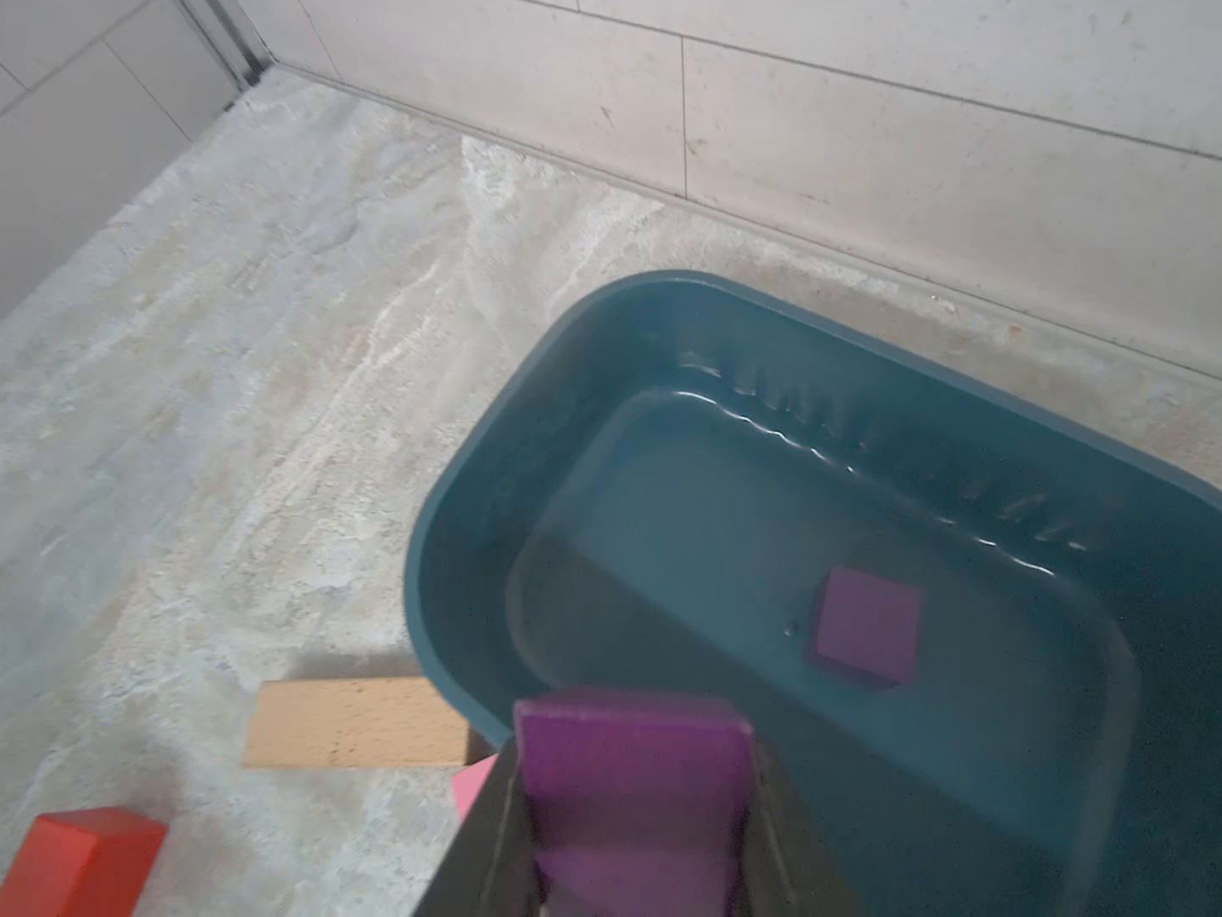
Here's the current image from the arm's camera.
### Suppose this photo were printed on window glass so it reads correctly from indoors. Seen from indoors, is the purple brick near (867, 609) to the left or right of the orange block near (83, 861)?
right

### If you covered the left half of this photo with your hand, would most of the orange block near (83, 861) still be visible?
no

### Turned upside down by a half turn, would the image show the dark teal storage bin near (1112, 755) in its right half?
no

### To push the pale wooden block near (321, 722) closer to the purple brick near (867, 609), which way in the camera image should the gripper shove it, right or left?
right

